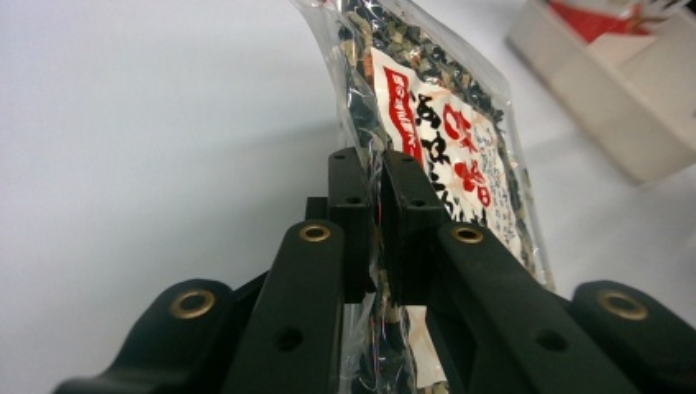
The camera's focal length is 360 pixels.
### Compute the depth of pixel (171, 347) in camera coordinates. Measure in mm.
51

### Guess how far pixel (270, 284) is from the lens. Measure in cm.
6.2

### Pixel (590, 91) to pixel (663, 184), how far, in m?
0.130

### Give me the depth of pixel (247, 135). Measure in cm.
19.3

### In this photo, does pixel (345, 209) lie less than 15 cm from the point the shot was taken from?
Yes.

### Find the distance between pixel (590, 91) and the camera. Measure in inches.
12.9

